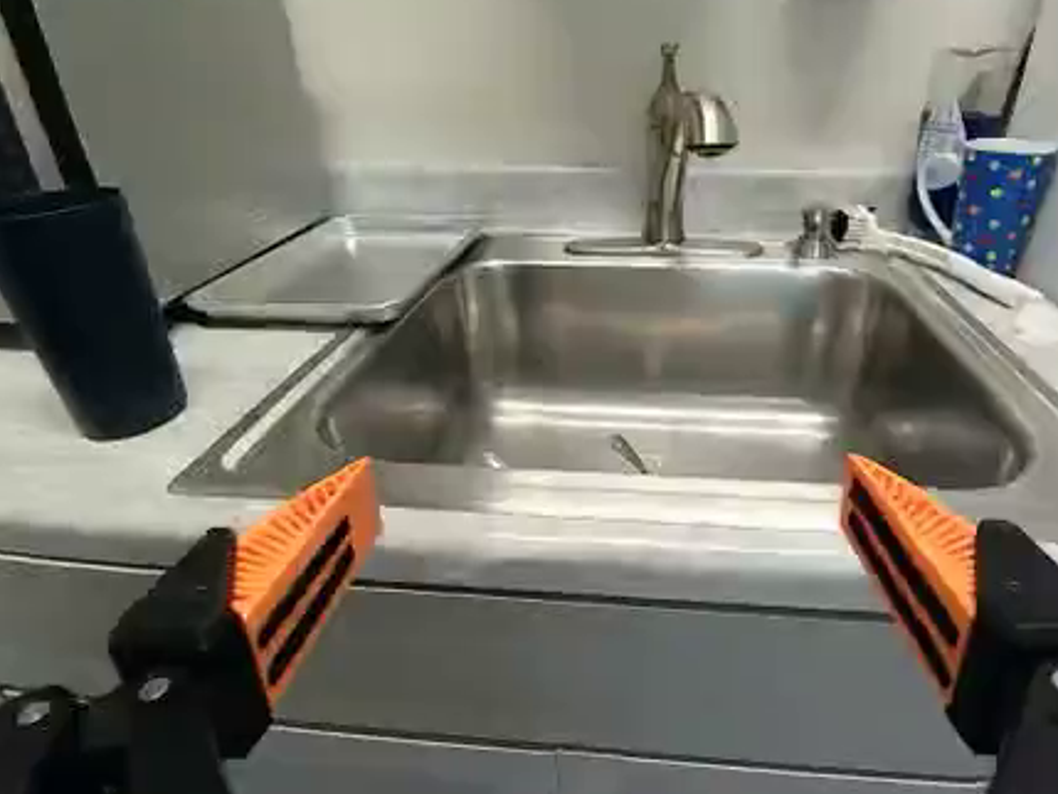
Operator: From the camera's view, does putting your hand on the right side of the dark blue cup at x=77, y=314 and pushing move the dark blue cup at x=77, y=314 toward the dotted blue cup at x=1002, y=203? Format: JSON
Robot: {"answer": "no"}
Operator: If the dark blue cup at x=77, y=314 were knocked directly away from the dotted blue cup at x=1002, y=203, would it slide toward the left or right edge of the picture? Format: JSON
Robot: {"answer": "left"}
